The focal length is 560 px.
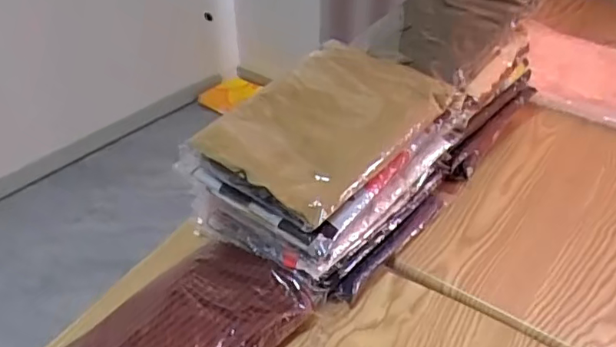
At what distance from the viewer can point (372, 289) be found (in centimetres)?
68.4

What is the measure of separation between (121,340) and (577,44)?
1.115 m

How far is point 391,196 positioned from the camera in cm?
67.8

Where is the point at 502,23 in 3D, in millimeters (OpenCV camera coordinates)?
(289, -223, 827)

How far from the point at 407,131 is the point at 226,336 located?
30.9 centimetres

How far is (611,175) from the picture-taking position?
2.895 ft

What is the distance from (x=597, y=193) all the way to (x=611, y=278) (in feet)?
0.610

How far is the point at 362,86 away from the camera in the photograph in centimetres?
69.4

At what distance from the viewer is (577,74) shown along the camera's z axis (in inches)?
49.42

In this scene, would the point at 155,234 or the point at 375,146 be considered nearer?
the point at 375,146

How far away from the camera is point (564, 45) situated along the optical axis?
1197 millimetres

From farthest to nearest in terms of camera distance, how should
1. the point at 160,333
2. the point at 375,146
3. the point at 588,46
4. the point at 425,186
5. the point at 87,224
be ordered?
the point at 87,224 → the point at 588,46 → the point at 425,186 → the point at 375,146 → the point at 160,333

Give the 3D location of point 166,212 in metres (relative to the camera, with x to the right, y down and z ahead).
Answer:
(-0.468, 0.128, 1.842)

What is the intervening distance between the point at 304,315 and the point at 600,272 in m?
0.391

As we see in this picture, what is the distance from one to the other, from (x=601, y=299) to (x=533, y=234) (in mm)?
122

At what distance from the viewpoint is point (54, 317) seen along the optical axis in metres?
1.536

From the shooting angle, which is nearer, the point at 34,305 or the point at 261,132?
the point at 261,132

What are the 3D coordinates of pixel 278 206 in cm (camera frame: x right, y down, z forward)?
(-3.2, 3.5, 59.4)

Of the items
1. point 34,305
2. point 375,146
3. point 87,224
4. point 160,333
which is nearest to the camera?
point 160,333

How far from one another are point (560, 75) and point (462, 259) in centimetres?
72.3

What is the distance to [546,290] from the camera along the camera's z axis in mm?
688

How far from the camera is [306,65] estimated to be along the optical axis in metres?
0.747
